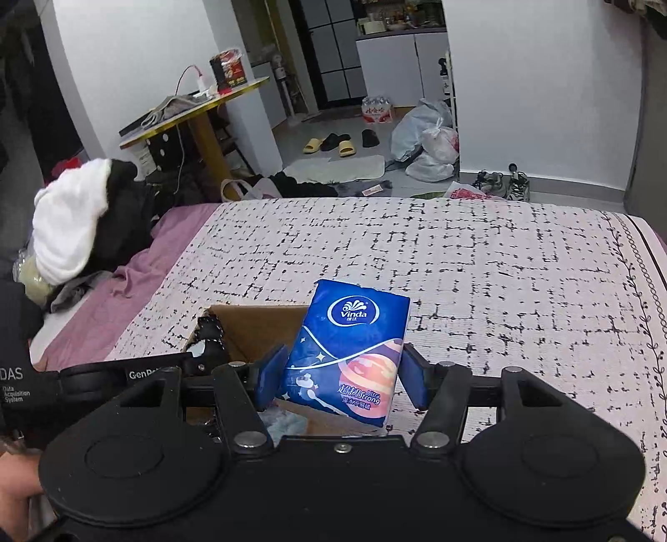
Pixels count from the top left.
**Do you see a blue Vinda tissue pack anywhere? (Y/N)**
Y

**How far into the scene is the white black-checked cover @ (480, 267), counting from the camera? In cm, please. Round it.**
38 cm

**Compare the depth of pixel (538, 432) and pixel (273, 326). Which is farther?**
pixel (273, 326)

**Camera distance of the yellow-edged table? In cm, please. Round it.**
66 cm

